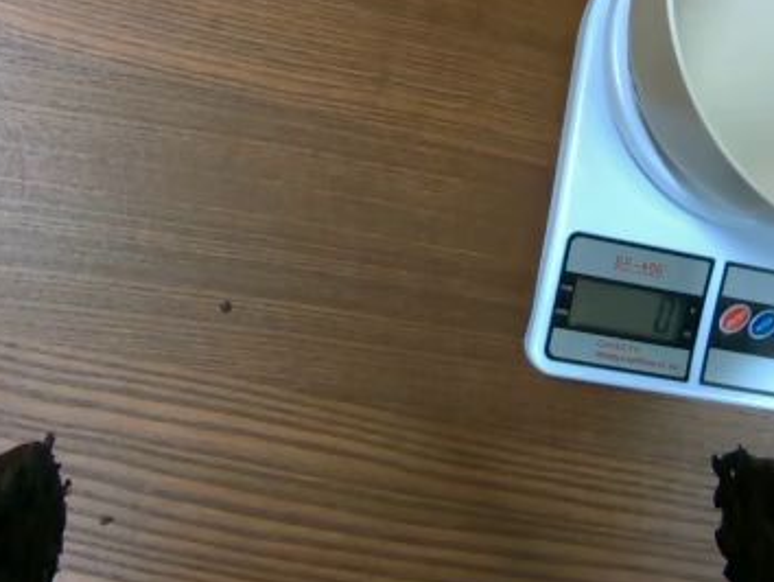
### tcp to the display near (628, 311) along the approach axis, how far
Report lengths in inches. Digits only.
7.4

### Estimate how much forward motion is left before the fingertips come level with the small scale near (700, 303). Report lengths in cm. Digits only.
19.4

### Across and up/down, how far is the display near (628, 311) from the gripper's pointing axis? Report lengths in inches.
right by 3.7, then down by 3.5

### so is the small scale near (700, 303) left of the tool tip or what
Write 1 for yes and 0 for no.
0

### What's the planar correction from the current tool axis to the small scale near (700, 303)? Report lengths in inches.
right by 5.0, then down by 3.5

